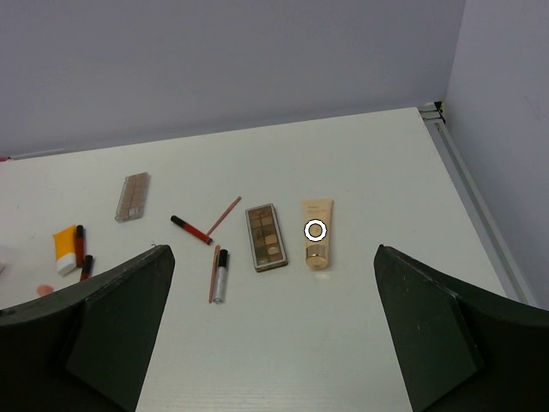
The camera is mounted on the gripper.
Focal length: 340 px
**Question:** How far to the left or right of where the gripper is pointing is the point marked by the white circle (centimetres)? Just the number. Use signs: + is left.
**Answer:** -6.7

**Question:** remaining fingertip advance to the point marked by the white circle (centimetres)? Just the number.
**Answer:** 23.1

